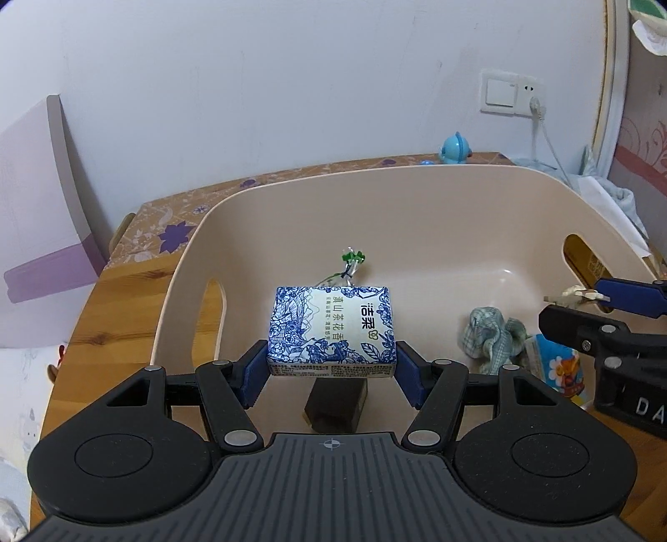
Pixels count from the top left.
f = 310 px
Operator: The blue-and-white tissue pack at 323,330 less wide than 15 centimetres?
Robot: yes
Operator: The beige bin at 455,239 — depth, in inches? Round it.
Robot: approximately 11 inches
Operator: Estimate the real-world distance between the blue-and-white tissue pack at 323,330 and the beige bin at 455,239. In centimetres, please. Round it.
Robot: approximately 19 centimetres
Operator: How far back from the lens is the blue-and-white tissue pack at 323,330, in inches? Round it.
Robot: approximately 6 inches
